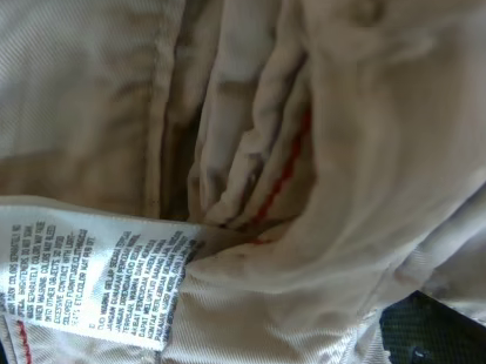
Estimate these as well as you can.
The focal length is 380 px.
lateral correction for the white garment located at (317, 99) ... right 2.0 centimeters
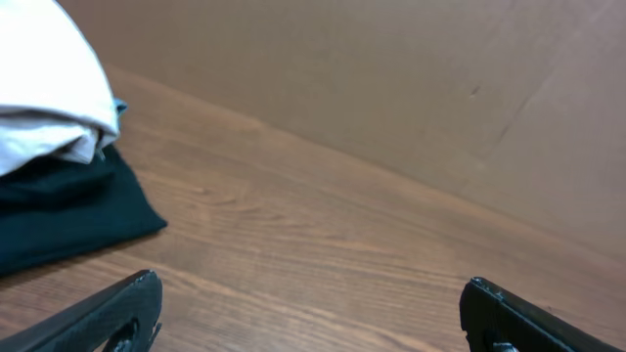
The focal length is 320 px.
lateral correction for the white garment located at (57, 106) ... left 17.6 centimeters
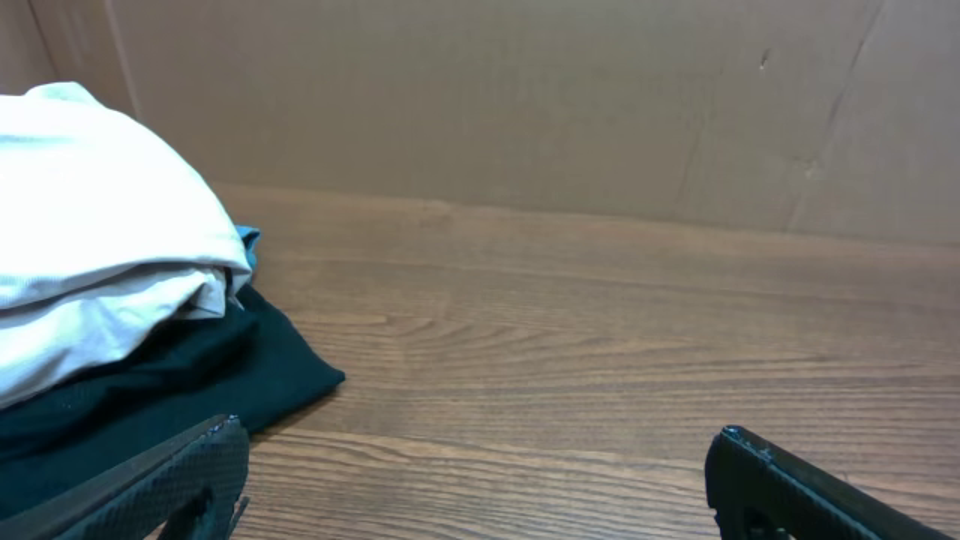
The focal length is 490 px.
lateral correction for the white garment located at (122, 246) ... left 17.9 centimeters
